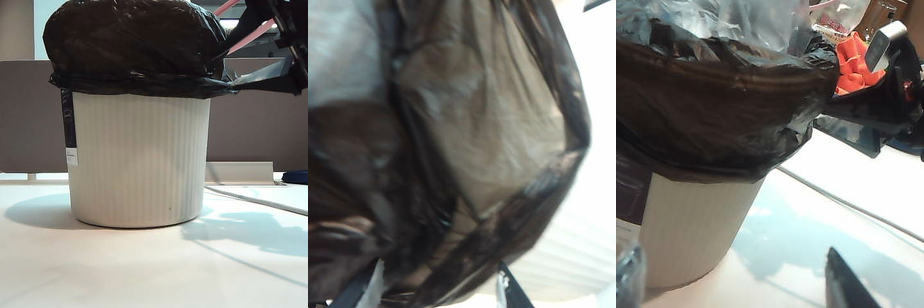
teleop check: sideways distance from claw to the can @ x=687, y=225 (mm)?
63 millimeters to the left.
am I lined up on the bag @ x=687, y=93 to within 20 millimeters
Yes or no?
No.
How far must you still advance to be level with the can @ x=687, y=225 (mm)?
169 millimeters.
